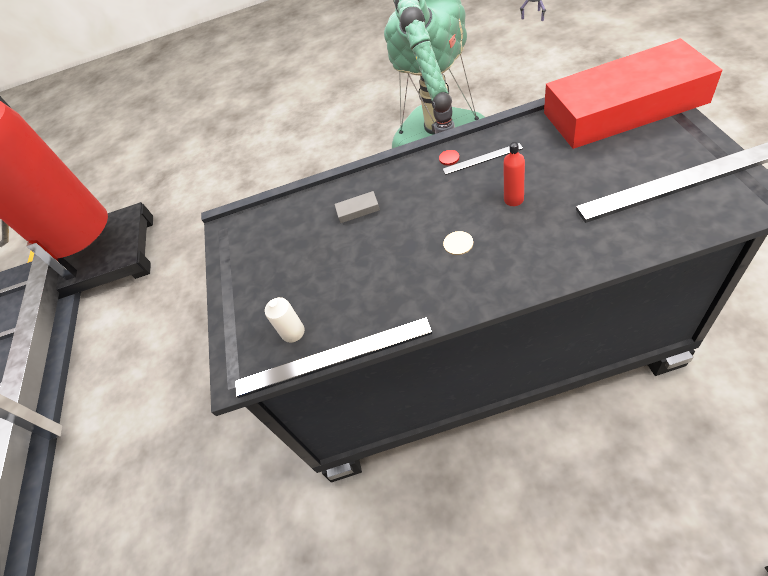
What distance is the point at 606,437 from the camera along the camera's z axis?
6.625 feet

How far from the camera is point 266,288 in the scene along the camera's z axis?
1.589 metres

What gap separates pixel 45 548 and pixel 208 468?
30.55 inches

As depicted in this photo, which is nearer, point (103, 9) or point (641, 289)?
point (641, 289)

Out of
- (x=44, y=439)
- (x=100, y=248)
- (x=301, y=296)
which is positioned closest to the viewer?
(x=301, y=296)

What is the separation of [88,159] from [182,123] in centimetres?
80.0

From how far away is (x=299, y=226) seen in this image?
172.2 centimetres

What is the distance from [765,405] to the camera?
1.969 m

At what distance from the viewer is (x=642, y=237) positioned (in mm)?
1414

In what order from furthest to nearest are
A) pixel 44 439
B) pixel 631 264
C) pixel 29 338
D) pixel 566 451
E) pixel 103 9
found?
pixel 103 9 > pixel 29 338 > pixel 44 439 > pixel 566 451 > pixel 631 264

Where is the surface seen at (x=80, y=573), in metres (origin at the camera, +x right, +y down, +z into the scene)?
(-1.285, 1.209, 2.131)

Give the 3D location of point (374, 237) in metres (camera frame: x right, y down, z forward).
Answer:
(-0.031, -0.163, 1.622)

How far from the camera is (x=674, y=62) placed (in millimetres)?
1637

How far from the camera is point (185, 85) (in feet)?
14.484

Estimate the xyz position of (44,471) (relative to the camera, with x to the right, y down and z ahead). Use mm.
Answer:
(-1618, 875, 2399)

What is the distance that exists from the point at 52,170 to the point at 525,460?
2.747 meters

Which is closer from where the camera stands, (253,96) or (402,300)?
(402,300)

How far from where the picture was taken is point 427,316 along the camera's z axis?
1.407 metres

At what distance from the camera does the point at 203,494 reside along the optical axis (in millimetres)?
2222

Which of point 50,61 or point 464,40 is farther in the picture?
point 50,61

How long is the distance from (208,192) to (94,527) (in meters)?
2.118

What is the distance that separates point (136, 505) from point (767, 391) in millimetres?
2703

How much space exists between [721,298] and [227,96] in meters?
3.815
